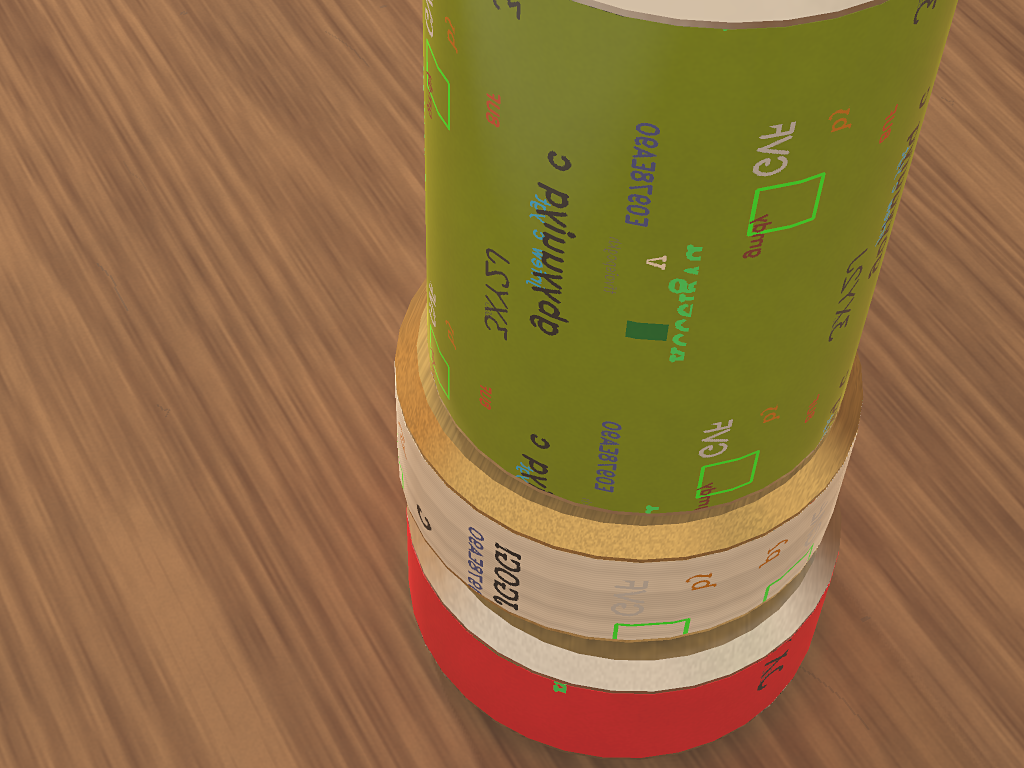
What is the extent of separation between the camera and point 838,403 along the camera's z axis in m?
0.29

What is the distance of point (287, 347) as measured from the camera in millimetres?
396

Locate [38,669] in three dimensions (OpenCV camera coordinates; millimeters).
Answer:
(-95, 57, 342)

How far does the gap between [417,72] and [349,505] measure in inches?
5.58

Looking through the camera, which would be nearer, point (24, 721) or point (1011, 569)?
point (24, 721)

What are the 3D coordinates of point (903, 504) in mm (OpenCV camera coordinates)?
(86, 26, 373)

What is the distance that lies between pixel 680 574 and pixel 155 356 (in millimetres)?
157

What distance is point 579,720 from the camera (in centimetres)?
31.8

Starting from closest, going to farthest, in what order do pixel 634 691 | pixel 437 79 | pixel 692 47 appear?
pixel 692 47 < pixel 437 79 < pixel 634 691

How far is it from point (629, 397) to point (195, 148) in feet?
0.71

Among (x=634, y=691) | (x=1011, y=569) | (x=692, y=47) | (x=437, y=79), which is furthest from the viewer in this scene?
(x=1011, y=569)

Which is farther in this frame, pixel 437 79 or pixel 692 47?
pixel 437 79

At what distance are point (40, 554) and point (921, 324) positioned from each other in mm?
208

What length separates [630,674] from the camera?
0.31m

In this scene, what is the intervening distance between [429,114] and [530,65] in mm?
37

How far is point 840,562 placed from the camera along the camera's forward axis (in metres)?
0.36

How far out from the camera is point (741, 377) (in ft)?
0.83

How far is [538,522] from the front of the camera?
0.937 feet

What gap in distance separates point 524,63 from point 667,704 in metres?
0.14

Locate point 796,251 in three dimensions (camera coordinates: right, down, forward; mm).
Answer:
(39, -18, 235)

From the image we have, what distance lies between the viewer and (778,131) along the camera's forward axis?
0.21 meters

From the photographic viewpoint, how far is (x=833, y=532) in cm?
32.9
